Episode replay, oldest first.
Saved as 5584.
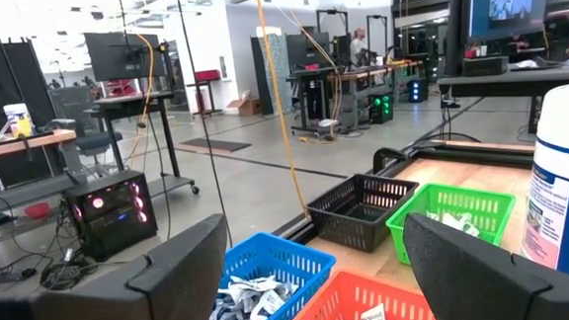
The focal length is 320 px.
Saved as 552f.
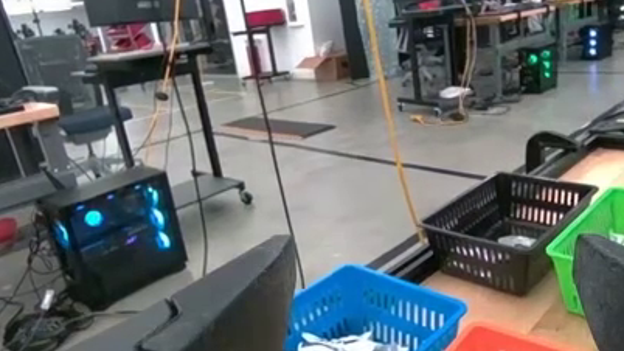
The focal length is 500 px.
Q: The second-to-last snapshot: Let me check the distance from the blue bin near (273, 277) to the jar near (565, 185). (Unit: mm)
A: 266 mm
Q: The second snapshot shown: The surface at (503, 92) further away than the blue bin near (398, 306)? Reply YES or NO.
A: YES
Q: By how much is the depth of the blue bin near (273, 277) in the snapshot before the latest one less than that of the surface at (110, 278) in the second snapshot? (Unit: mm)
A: 1743 mm
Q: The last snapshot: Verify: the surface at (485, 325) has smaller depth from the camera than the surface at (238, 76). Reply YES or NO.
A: YES
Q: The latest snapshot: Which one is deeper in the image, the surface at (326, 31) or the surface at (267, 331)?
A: the surface at (326, 31)
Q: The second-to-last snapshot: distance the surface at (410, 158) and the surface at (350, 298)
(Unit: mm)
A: 496 mm
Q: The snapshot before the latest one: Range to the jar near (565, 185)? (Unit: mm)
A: 175 mm
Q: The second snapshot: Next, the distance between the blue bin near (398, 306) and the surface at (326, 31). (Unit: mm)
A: 5194 mm
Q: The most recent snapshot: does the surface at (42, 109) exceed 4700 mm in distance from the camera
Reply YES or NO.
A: NO
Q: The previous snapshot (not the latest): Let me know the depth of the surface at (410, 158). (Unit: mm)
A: 710 mm
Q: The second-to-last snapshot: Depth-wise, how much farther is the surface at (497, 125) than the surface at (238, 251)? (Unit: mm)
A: 2893 mm
